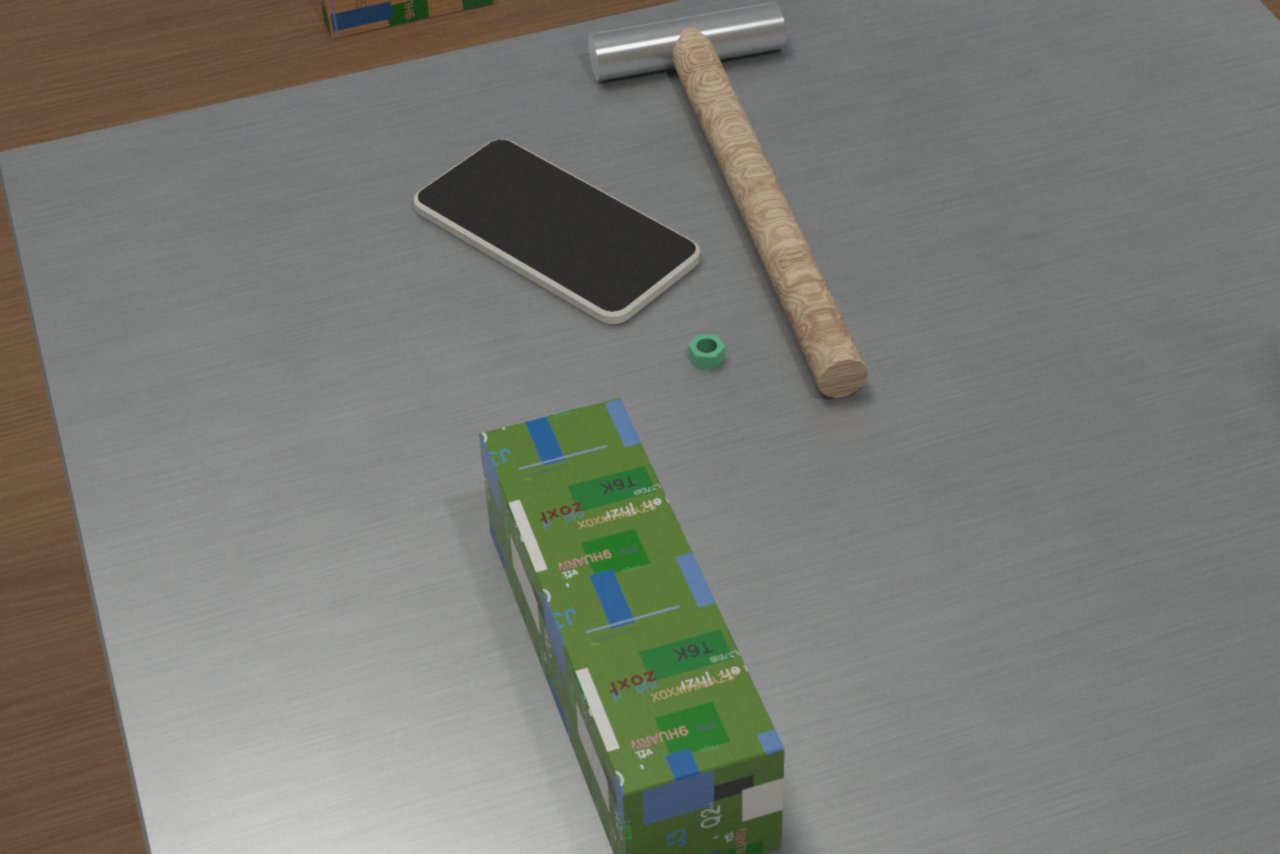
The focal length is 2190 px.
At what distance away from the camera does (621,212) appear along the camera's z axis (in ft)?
3.80

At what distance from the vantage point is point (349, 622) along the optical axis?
0.98 metres

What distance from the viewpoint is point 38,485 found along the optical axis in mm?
2207

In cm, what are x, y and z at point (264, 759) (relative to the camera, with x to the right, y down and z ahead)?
(-15.9, 14.1, 92.6)

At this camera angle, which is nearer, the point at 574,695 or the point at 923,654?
the point at 574,695

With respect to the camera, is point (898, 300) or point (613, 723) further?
point (898, 300)

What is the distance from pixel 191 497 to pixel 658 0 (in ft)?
6.04

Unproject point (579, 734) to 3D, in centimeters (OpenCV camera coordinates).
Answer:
(-2.5, 12.6, 89.6)

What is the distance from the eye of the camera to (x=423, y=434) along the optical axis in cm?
105.9

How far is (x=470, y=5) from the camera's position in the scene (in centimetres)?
275.8

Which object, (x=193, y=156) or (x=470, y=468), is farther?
(x=193, y=156)

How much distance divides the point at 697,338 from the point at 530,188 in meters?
0.15

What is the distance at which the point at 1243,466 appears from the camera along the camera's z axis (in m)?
1.03

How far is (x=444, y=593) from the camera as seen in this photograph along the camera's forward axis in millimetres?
988

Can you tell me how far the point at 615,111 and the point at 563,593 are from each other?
1.367 ft

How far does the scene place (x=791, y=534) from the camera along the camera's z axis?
1.01 meters

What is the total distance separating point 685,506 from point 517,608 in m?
0.10
